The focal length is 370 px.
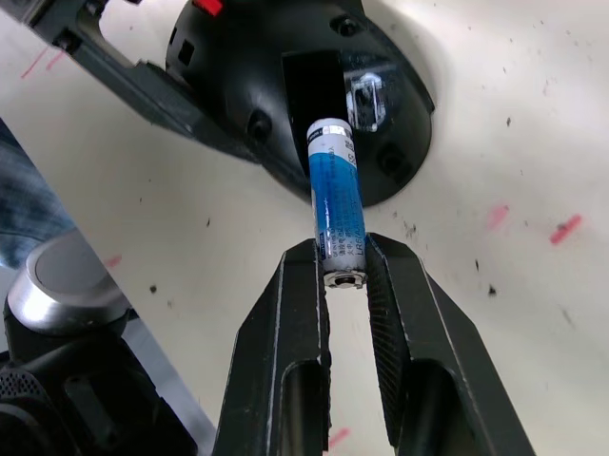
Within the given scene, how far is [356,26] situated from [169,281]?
12.1 cm

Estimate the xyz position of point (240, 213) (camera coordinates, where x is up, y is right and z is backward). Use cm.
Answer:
(0.5, -2.5, -15.0)

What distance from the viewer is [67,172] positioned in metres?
0.181

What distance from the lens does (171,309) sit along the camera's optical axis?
15.6 cm

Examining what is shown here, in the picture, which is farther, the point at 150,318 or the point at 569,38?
the point at 150,318

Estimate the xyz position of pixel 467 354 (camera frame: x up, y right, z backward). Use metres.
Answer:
(-0.021, 0.027, -0.060)

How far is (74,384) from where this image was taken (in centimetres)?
26.2

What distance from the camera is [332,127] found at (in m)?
0.113

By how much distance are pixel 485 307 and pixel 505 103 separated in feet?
0.229

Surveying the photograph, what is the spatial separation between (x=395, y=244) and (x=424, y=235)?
0.154 feet

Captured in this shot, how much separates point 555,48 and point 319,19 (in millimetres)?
80

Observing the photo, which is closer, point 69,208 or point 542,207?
point 542,207

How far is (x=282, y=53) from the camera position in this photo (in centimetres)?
12.1

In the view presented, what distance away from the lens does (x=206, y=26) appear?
13.2cm

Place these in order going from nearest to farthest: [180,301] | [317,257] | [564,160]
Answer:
[317,257] < [564,160] < [180,301]

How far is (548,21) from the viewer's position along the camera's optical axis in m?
0.124

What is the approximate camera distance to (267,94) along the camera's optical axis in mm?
125

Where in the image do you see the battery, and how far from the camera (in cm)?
(338, 203), 9.9 cm
